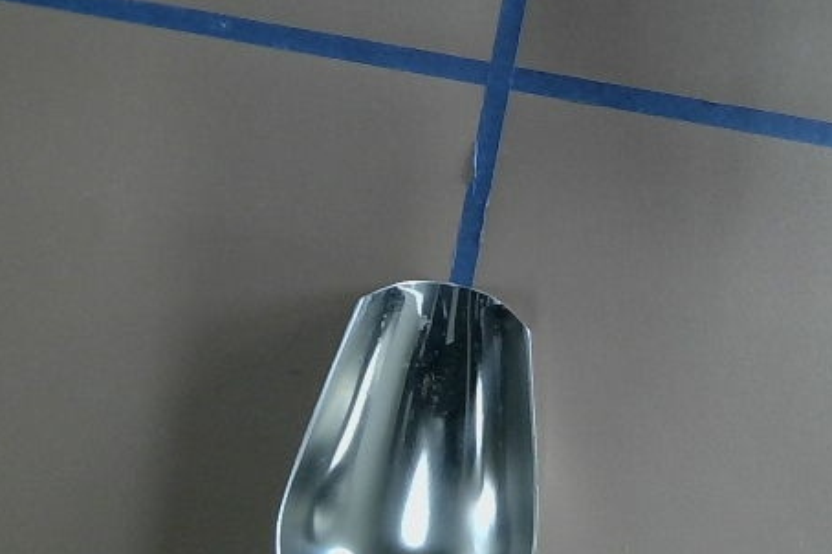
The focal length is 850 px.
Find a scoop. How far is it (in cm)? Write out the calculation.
Location: (409, 505)
Edges: (279, 520), (536, 520)
Size in the image = 536 - 279 = 257 px
Physical size ≈ 9.9 cm
Distance = focal length · physical size / size in the image = 850 · 9.9 / 257 = 32.7 cm
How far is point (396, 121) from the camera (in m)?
0.359
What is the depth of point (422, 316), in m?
0.344
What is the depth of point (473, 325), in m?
0.346
